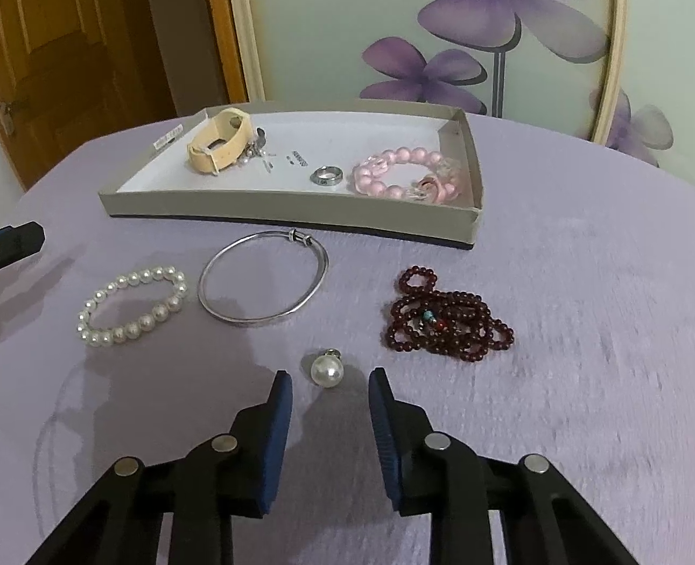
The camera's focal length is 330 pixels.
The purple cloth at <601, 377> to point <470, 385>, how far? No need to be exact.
3 inches.

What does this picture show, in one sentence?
It shows a black two-fingered gripper over a pale purple surface with assorted jewellery laid out on it and in a shallow box.

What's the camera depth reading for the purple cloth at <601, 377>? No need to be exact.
5 inches.

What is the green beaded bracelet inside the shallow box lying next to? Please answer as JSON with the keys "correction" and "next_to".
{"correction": "The beaded bracelet in the box is pink, not green", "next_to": "a silver-coloured ring"}

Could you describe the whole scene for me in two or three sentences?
Several pieces of jewellery lie on a lavender cloth, including a white beaded bracelet, a silver bangle, a string of dark red beads and a single pearl piece between two black gripper fingers. Behind them, a shallow box with a white inside holds a pink beaded bracelet, a ring, a cream-coloured band and a few small items. In the background are pale panels with purple flowers and a brown wooden door.

